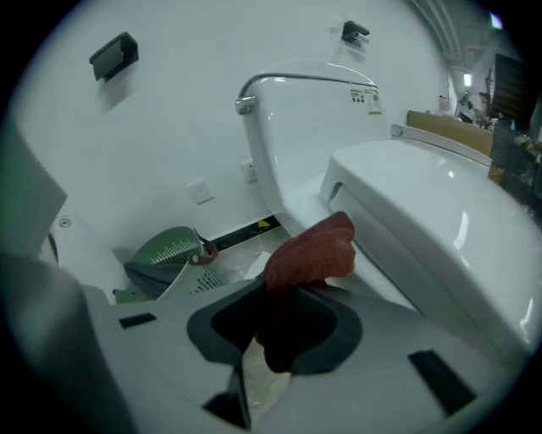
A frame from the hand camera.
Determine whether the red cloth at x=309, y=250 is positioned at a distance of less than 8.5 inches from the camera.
Yes
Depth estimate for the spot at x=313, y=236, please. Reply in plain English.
It's roughly 4.0 inches from the lens.
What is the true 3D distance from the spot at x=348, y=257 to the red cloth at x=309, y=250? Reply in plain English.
My estimate is 1.1 inches.
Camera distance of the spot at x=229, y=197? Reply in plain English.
Roughly 22.7 inches.
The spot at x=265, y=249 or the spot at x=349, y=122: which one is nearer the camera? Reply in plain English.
The nearer one is the spot at x=349, y=122.
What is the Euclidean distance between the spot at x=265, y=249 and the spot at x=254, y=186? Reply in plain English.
approx 12.9 inches
